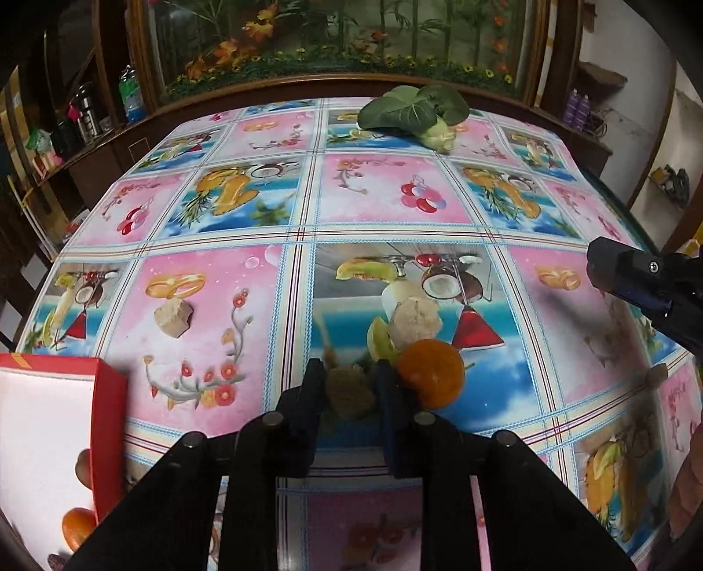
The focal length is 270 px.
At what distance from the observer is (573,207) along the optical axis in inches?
9.63

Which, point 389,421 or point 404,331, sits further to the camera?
point 404,331

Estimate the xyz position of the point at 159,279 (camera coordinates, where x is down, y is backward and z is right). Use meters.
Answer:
(-0.006, -0.160, -0.138)

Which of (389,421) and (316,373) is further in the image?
(316,373)

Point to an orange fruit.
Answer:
(79,528)

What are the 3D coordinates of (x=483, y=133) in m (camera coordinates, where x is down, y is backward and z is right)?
(-0.239, -0.340, 0.205)

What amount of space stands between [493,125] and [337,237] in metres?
0.386

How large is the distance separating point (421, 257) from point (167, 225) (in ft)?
0.705

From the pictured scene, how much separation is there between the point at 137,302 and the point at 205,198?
0.121m

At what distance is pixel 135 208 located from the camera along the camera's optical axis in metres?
0.219

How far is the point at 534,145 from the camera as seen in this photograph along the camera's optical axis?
34.3 cm

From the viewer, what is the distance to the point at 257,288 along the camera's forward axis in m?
0.156

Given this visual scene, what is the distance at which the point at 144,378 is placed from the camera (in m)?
0.115

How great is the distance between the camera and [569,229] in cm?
21.1

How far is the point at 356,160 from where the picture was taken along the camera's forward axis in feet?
0.857

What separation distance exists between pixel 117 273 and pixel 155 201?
4.05 inches

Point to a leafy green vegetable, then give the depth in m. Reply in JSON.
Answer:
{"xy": [415, 112], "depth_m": 0.267}

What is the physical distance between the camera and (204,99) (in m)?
0.803

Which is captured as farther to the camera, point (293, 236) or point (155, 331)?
point (293, 236)

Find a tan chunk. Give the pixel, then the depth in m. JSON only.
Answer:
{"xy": [173, 317], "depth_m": 0.126}
